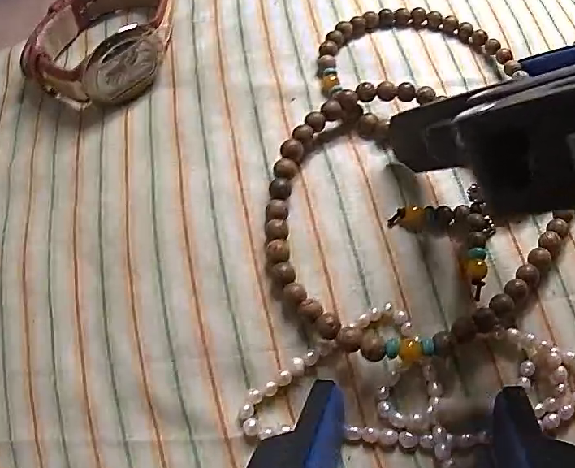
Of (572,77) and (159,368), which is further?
(159,368)

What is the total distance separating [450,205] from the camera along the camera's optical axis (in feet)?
0.46

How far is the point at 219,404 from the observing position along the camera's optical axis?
120 millimetres

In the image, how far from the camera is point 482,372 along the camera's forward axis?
117 millimetres

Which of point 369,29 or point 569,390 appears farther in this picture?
point 369,29

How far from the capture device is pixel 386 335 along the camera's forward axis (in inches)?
4.84

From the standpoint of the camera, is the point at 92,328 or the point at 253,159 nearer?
the point at 92,328

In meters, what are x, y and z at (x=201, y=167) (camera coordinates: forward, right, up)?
(0.153, -0.027, 0.020)

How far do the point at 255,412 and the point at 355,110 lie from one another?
9.5cm

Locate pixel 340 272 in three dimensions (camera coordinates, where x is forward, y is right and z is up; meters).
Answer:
(0.133, 0.014, -0.010)

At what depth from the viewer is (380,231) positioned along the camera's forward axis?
0.452 feet

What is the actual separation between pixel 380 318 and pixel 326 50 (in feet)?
0.32

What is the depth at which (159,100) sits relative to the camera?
0.17 m

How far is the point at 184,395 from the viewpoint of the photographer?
0.399 ft

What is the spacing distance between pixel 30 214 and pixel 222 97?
75 millimetres

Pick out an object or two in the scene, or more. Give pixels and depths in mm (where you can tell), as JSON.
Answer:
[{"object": "striped cloth", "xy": [6, 288], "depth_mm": 138}, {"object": "white pearl necklace", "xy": [404, 434]}, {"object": "long wooden bead necklace", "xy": [283, 214]}]

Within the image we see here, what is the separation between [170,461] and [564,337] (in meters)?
0.11

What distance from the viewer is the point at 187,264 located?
0.452ft
